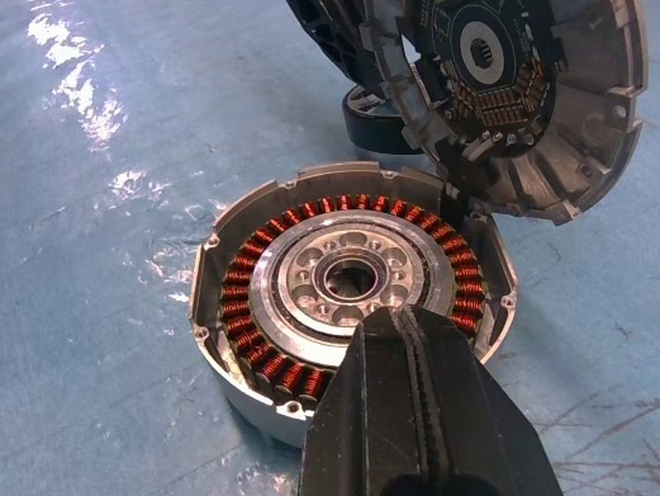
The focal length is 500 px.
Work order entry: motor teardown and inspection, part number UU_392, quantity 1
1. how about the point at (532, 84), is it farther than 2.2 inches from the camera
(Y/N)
Y
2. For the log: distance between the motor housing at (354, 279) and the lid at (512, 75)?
2.9 inches
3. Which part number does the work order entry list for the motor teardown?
Part number UU_392
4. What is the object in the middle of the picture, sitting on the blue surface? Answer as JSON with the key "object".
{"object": "opened electric motor with copper windings"}
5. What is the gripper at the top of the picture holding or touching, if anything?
It appears to be holding a round metal cover with a circuit board inside it.
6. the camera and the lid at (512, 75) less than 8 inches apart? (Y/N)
Y
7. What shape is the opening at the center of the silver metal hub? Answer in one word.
Round
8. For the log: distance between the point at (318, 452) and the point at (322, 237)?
4.0 inches
